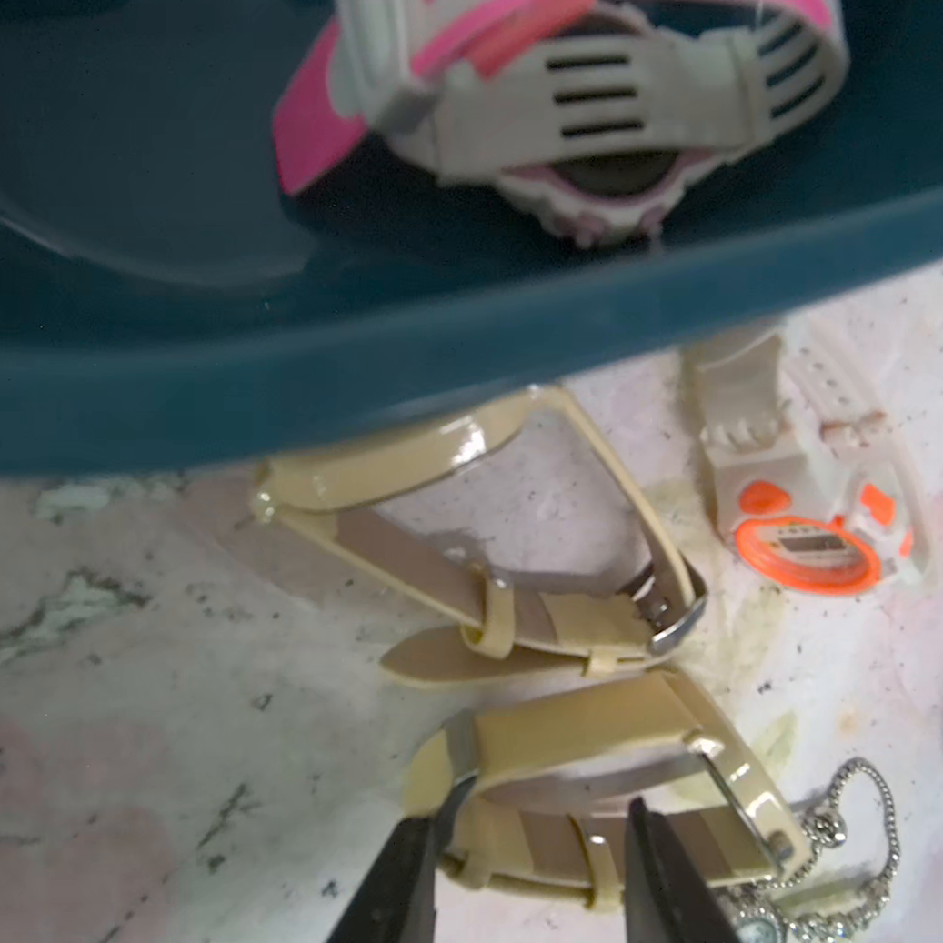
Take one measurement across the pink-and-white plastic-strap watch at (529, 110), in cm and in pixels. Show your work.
Real size ≈ 7.8 cm
Edges: (275, 110), (817, 110)
Apparent size = 817 - 275 = 542 px
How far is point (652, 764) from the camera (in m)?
0.133
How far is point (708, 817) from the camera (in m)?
0.127
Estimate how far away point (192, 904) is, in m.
0.098
